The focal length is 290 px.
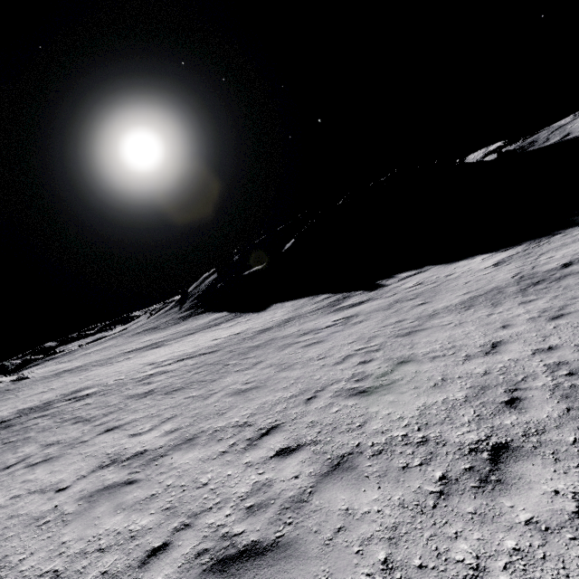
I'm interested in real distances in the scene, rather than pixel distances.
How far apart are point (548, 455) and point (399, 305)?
11370mm

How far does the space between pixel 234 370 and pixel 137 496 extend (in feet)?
22.1

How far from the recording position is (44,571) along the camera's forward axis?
4195 mm

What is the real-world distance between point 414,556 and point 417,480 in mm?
1017

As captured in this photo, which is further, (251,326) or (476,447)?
(251,326)

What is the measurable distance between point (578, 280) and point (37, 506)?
54.1 ft

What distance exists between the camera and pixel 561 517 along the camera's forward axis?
2.90 meters

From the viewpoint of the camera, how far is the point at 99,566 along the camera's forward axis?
157 inches

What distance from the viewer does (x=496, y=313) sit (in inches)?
372

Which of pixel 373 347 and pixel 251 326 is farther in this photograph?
pixel 251 326

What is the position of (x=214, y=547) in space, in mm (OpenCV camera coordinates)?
(-964, 3335, 3738)

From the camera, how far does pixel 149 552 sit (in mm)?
3977

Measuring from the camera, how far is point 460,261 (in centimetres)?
1959

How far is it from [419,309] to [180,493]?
11.2m

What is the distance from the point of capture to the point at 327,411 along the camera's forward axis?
6.41 metres

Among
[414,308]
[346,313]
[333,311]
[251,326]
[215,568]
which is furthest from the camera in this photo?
[251,326]

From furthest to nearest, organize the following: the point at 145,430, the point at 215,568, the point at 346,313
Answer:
the point at 346,313, the point at 145,430, the point at 215,568

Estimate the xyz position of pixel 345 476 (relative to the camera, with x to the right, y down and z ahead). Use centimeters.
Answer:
(83, 278, 431)

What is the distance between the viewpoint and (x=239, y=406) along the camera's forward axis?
8125 mm

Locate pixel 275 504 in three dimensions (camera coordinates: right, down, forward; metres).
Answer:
(-0.20, 3.09, 4.16)

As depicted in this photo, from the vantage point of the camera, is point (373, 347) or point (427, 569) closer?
point (427, 569)

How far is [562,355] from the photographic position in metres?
5.81

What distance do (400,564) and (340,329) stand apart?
10909 mm
